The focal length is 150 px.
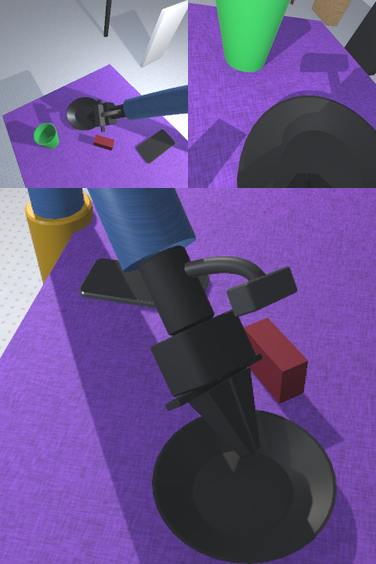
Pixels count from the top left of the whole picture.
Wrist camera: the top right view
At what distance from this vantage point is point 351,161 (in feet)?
0.508

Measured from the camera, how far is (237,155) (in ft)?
0.445

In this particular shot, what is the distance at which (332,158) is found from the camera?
152mm

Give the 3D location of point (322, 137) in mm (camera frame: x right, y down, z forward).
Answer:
(46, 48, 164)

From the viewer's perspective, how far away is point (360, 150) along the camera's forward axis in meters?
0.161

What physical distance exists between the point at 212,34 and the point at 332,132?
21.1 cm

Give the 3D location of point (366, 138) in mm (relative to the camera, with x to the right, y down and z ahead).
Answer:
(97, 51, 164)

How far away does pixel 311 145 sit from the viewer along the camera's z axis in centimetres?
15.5

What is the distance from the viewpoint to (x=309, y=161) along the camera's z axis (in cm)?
14.4

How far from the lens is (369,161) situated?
15.4 centimetres

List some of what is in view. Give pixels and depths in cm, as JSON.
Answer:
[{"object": "cup", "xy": [250, 23], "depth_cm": 14.3}, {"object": "plate", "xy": [320, 151], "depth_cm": 15.3}]

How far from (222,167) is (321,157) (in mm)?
92

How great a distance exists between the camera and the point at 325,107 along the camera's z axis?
17.4cm
